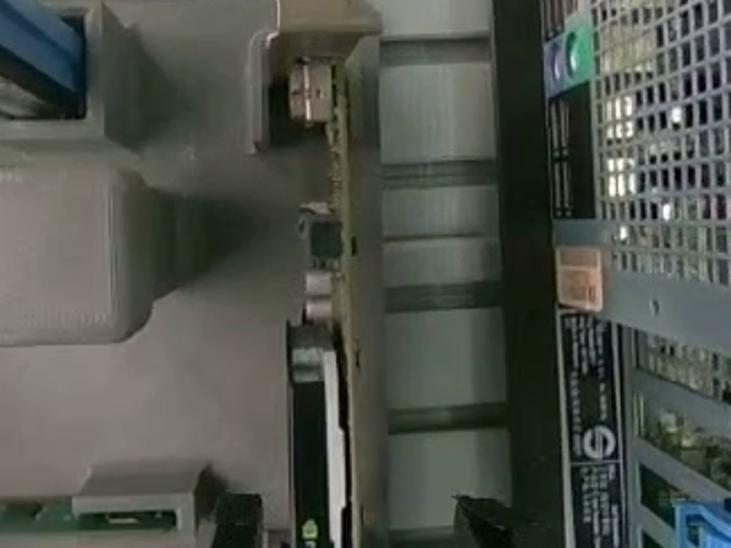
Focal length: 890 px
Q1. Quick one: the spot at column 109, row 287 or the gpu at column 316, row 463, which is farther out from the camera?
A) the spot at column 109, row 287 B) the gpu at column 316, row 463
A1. B

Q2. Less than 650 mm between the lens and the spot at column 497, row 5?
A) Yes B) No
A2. A

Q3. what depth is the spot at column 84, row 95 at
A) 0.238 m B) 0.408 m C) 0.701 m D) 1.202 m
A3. A

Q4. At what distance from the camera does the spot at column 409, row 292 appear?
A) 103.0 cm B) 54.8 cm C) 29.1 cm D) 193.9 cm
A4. C

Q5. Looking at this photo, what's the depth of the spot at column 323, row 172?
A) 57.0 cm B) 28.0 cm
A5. B

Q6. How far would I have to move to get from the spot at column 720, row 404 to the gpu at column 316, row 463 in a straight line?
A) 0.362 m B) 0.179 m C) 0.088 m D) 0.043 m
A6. C

